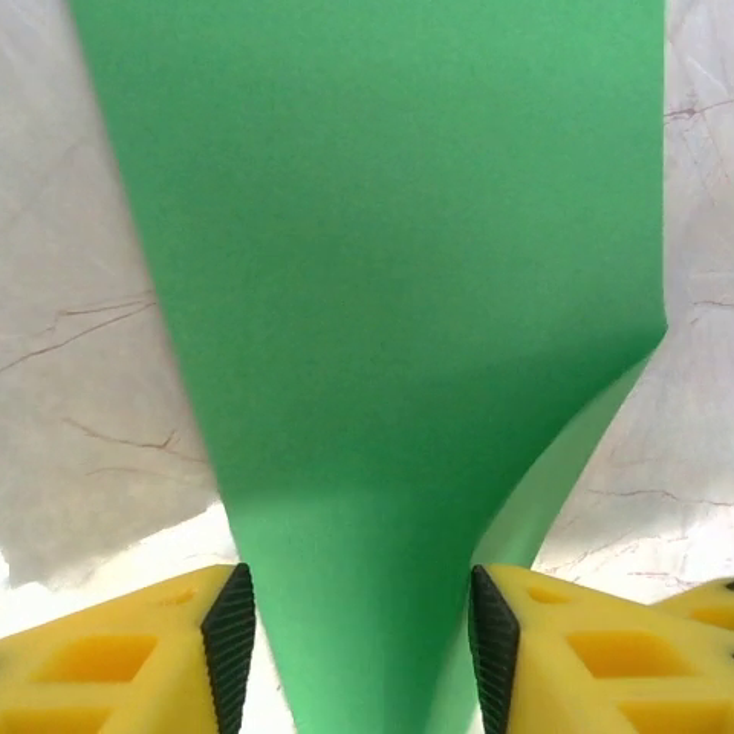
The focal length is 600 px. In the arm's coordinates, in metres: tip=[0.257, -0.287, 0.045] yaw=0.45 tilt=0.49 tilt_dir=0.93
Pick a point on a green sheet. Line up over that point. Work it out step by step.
Green sheet: at (396, 199)
Where the gripper would land: (301, 523)
Offset right in the image ≈ 0.020 m
Offset up in the image ≈ 0.059 m
Image right, in the arm's axes = (cos(yaw), sin(yaw)) = (cos(0.45), sin(0.45)) = (0.900, 0.435)
Image up, in the arm's axes = (-sin(yaw), cos(yaw)) = (-0.435, 0.900)
Move = offset right × image right + offset up × image up = 0.020 × (0.900, 0.435) + 0.059 × (-0.435, 0.900) = (-0.008, 0.062) m
Goal = tip + move = (0.257, -0.287) + (-0.008, 0.062) = (0.249, -0.225) m
Length of the move = √((-0.008)² + 0.062²) = 0.063 m
Lined up to begin with (within 0.02 m)? 0.063 ≥ 0.02, so no
